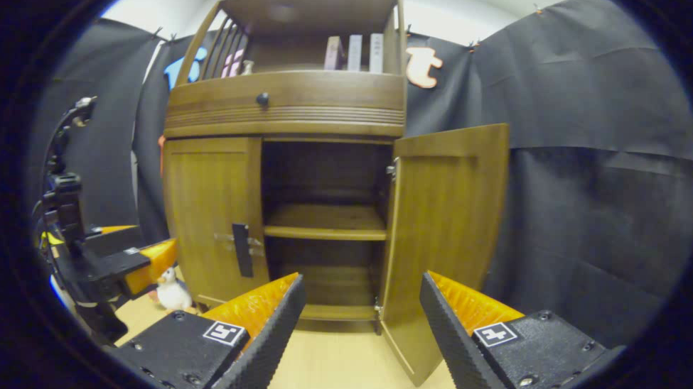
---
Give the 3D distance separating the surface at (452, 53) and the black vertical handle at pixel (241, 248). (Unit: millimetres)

1438 mm

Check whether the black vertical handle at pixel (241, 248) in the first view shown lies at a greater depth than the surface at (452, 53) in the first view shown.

no

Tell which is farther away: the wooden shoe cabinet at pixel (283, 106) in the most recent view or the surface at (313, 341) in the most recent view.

the surface at (313, 341) in the most recent view

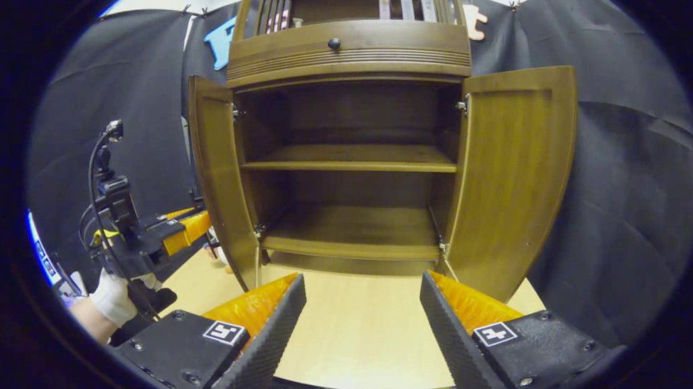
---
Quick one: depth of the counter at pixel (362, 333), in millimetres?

442 mm

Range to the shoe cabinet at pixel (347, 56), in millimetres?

388 mm

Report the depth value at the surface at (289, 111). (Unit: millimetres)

794 mm

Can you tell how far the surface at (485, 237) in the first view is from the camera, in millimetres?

186 mm

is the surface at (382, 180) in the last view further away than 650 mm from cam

yes

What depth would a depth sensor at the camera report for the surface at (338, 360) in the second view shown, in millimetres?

365 mm

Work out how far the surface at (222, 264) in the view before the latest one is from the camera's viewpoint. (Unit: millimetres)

477 mm

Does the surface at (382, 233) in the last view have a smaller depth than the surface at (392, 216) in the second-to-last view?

no

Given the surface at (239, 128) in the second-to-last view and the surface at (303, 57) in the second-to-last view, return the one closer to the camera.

the surface at (239, 128) in the second-to-last view

